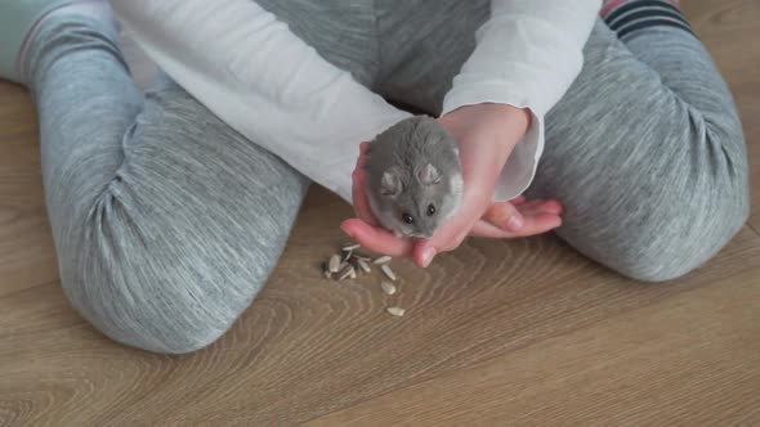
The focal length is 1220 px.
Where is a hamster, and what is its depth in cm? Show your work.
Pixel: (414, 176)
Edge pixels: (411, 237), (416, 116)
Size in pixels = sqrt((416 - 411)**2 + (237 - 116)**2) = 121 px
Real size ~ 7.5 cm
Distance = focal length * real size / size in pixels = 1220 * 7.5 / 121 = 75.6 cm
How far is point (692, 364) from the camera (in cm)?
87.8
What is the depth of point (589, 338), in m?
0.894
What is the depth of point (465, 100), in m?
0.828
